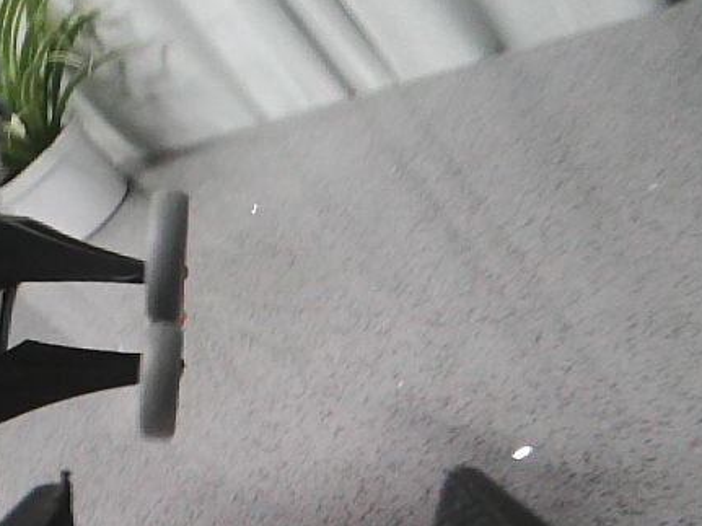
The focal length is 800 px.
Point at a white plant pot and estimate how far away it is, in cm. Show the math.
Position in the image: (72, 188)
Opposite edges: (34, 161), (99, 227)
Span in pixels = √((99 − 34)² + (227 − 161)²) = 93 px
Real span ≈ 13.4 cm
Depth = focal length × real span ÷ span in pixels = 800 × 13.4 ÷ 93 = 115.3 cm
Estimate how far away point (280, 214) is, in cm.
79.4
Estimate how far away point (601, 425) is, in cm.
38.7
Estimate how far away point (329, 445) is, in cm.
50.4
